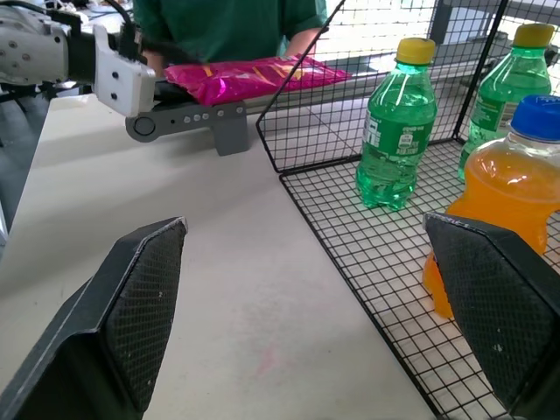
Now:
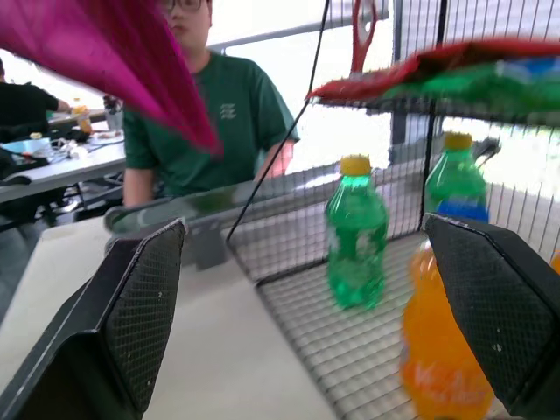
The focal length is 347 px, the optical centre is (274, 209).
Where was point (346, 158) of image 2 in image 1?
[405, 43]
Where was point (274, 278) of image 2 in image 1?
[300, 171]
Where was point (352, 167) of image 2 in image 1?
[410, 53]
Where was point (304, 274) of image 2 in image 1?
[330, 170]
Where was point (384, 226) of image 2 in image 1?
[431, 125]
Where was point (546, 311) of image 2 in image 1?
on the gripper
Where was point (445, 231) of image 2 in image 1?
on the gripper
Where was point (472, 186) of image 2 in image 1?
[535, 92]
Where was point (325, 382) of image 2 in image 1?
[349, 272]
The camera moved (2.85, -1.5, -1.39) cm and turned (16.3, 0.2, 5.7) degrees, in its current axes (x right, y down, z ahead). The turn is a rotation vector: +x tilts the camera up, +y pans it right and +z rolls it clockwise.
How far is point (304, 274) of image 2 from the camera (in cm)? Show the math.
Match in image 1: (330, 170)
Lens distortion: small
With the camera's turn undone = (330, 170) rotated by (-16.3, -0.2, -5.7) degrees = (330, 264)
Disparity in x = 330 - 304 = 26 px
Pixels from centre = 330 - 274 = 56 px
Depth = (focal length * move right - pixels from centre * move ahead) / disparity = (347 * 2.85 - 56 * (-1.39)) / 26 = (988.95 - (-77.84)) / 26 = 1066.79 / 26 = 41.0 cm
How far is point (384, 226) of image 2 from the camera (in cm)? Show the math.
Match in image 1: (431, 125)
Lens distortion: small
With the camera's turn undone = (431, 125) rotated by (-16.3, -0.2, -5.7) degrees = (420, 211)
Disparity in x = 420 - 384 = 36 px
Pixels from centre = 420 - 274 = 146 px
Depth = (focal length * move right - pixels from centre * move ahead) / disparity = (347 * 2.85 - 146 * (-1.39)) / 36 = (988.95 - (-202.94)) / 36 = 1191.89 / 36 = 33.1 cm
